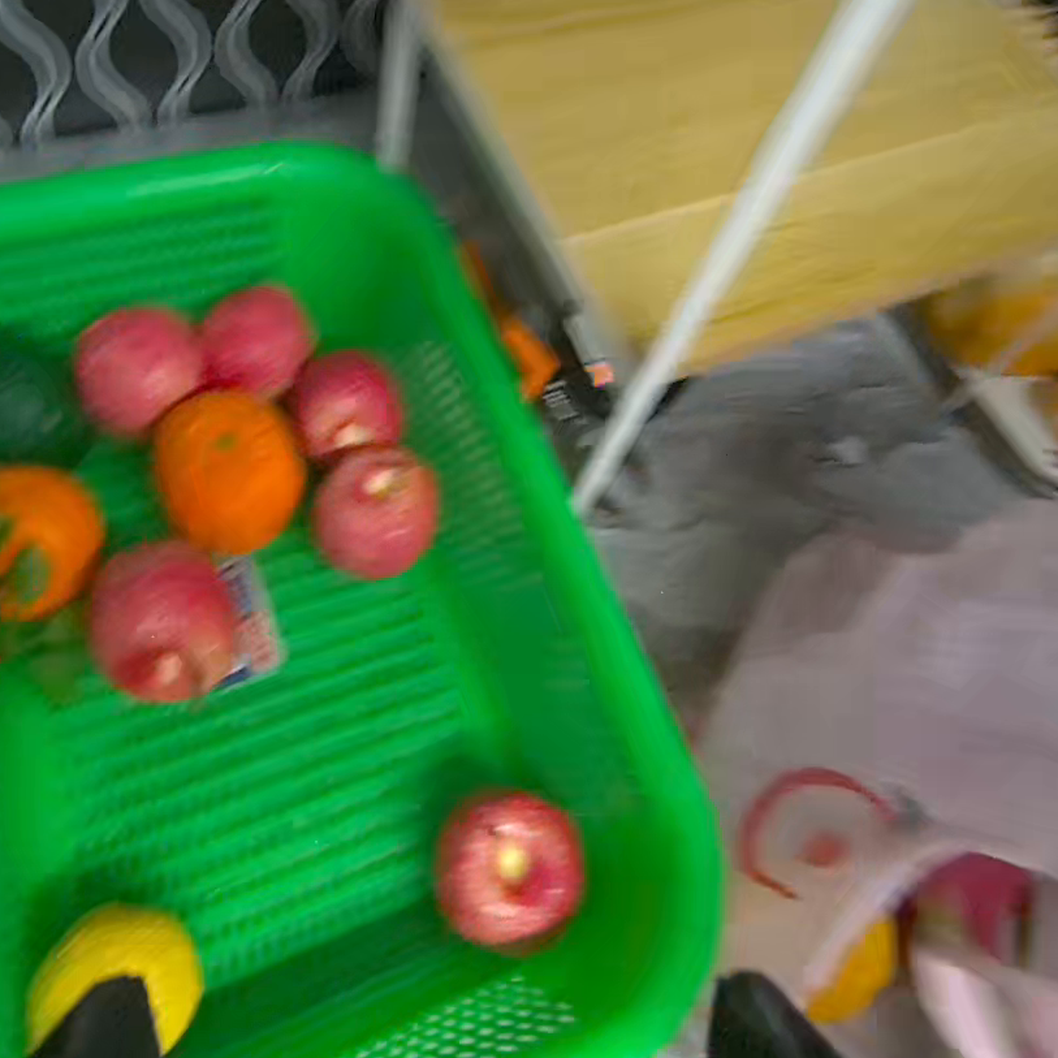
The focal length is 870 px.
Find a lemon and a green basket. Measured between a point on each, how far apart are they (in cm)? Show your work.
Lemon: pixel (125, 941), depth ~ 30.2 cm
Green basket: pixel (376, 1049), depth ~ 32.2 cm
Difference in the image plane ~ 9.7 cm
Depth difference = 32.2 - 30.2 = 2.0 cm
Distance = sqrt(difference in the image plane**2 + depth difference**2) = sqrt(9.7**2 + 2.0**2) = 9.9 cm
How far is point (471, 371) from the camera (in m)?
0.369
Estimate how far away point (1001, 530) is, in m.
0.274
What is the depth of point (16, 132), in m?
0.517
